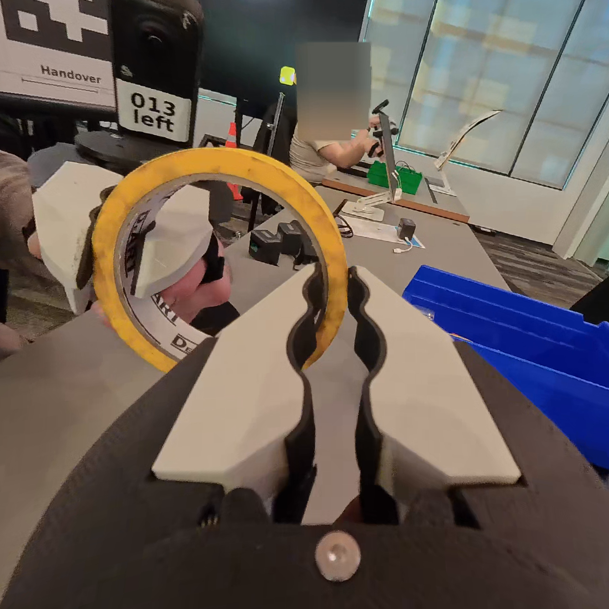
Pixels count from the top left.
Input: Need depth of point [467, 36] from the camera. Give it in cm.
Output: About 402.7 centimetres.
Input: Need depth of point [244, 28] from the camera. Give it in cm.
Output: About 328.4 centimetres.
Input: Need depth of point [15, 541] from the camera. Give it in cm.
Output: About 24.9 centimetres.
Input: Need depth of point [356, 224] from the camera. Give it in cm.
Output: About 130.6 centimetres.
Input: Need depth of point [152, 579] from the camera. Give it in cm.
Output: About 4.9 centimetres.
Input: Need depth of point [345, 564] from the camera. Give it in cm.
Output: About 5.1 centimetres.
